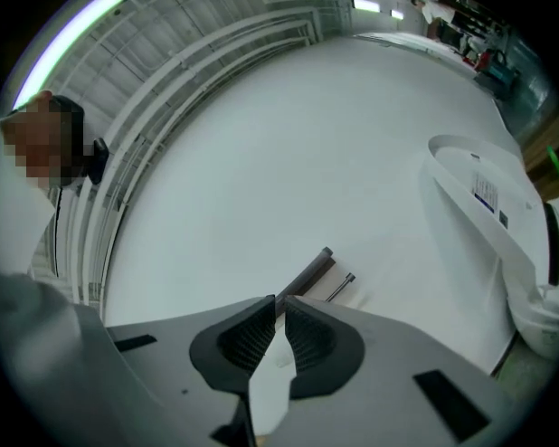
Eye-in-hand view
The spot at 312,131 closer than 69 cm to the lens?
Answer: Yes.
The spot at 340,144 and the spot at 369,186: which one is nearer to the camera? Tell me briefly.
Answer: The spot at 369,186, I think.
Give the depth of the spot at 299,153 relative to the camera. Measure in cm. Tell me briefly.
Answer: Depth: 49.0 cm.
